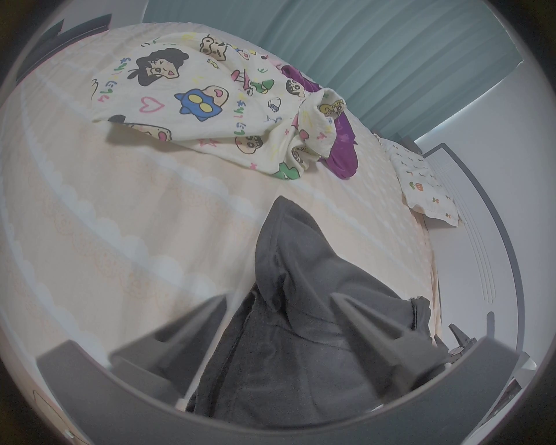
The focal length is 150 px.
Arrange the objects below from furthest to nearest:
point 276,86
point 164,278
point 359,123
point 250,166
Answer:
point 359,123 > point 276,86 > point 250,166 > point 164,278

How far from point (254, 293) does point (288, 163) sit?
0.485 ft

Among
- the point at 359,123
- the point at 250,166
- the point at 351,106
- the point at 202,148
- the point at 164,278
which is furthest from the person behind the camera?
the point at 351,106

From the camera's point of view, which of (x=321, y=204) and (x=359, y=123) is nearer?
(x=321, y=204)

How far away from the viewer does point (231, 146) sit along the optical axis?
15.0 cm

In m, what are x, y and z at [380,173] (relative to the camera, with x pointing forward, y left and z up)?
(0.477, -0.380, 0.183)

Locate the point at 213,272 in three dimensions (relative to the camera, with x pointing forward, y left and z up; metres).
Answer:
(0.105, 0.048, -0.038)

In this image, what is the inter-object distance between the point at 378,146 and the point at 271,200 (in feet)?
3.159

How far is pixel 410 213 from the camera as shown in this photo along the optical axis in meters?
0.545

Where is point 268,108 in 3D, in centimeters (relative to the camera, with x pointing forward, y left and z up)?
(18.2, 1.4, 16.2)

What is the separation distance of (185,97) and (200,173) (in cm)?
8.3

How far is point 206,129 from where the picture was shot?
12.4 centimetres

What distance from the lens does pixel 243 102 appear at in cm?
14.5

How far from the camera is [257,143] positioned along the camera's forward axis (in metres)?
0.180

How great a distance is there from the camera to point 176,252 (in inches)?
3.73

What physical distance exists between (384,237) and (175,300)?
1.194 feet

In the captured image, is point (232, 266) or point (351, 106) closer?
point (232, 266)

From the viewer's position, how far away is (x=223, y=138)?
0.147 m

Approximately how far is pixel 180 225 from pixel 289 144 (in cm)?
14.5

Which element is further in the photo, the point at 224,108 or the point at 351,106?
the point at 351,106

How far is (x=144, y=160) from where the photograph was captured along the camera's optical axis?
0.101m

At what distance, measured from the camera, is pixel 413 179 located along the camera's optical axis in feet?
1.870

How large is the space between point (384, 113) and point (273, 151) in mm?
1560
